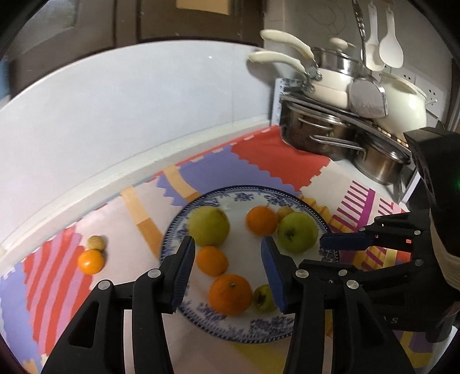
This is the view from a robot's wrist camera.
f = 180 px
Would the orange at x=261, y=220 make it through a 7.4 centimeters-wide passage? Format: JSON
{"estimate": true}
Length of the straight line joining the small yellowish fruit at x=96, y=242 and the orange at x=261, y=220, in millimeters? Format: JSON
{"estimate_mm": 220}
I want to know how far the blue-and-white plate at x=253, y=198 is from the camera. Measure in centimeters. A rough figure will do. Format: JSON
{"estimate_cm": 26}
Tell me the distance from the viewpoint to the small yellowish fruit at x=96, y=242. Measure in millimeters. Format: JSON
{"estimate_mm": 184}
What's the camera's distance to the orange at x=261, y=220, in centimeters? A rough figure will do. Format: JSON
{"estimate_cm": 20}
